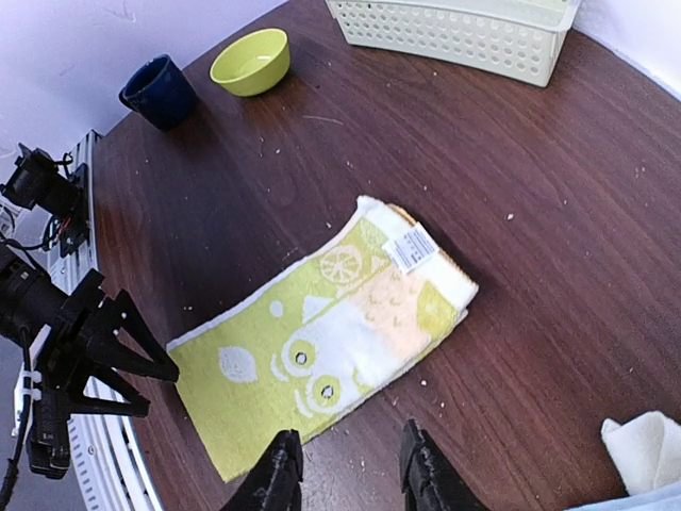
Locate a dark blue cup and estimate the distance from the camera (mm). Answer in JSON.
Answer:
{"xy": [160, 91], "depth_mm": 421}

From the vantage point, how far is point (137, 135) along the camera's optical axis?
51.2 centimetres

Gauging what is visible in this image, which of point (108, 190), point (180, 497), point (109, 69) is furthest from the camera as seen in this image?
point (109, 69)

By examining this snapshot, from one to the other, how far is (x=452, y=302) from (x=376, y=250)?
0.247 ft

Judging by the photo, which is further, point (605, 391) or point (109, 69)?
point (109, 69)

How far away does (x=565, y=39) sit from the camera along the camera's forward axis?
0.34m

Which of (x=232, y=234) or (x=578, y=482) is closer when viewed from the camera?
(x=578, y=482)

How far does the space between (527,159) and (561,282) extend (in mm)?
120

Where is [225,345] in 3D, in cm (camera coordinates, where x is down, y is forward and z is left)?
(7.8, 28.7, 10.2)

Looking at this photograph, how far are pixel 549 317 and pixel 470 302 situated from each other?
63 millimetres

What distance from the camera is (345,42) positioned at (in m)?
0.45

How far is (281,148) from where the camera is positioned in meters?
0.39

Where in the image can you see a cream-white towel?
(644,447)

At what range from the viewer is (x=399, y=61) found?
1.303 ft

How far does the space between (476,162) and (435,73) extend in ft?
0.45

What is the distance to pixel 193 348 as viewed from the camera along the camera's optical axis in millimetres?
288

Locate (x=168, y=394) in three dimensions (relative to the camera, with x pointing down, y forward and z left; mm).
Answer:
(136, 302, 171)

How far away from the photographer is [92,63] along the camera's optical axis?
50.7cm

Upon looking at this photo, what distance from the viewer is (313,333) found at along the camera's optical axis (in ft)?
0.90
